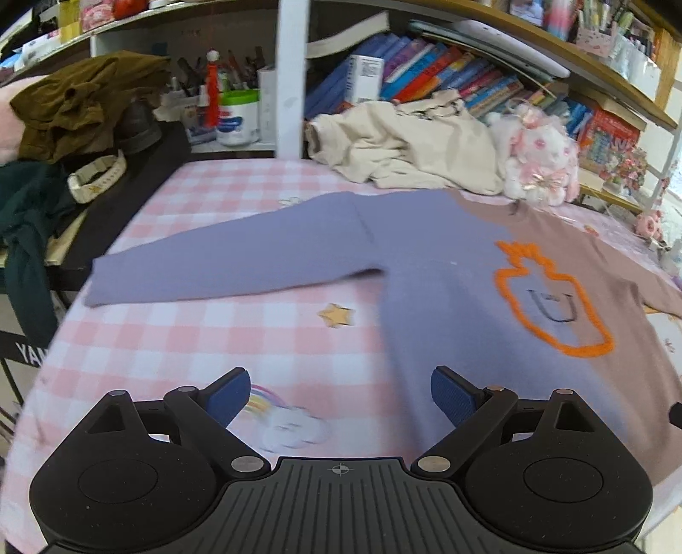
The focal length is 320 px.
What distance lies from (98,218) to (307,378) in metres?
0.332

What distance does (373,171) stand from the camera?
0.438 metres

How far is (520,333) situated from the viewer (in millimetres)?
253

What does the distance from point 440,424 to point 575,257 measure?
13.76 inches

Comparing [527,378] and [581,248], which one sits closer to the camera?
[527,378]

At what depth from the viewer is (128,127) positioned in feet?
1.109

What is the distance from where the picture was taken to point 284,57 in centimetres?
37.0

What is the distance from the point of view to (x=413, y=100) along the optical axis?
1.570 feet

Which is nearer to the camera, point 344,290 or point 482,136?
point 344,290

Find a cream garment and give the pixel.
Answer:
[405,149]

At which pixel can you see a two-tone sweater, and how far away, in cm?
(435, 298), 27.4 cm

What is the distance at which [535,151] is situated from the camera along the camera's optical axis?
420 millimetres

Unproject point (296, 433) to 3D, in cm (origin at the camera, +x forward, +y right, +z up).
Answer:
(18.7, -2.9, -8.8)

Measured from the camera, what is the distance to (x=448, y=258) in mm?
318

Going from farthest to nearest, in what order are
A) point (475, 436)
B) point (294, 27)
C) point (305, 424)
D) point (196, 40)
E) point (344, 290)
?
point (196, 40)
point (294, 27)
point (344, 290)
point (305, 424)
point (475, 436)

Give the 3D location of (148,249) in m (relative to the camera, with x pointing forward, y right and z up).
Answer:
(0.297, -0.209, 0.049)

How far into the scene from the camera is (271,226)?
0.332 metres

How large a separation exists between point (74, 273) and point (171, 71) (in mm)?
520

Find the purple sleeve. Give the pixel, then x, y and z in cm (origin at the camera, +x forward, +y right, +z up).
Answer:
(222, 264), at (28.6, -11.4, 2.8)

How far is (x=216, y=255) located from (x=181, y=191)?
180mm
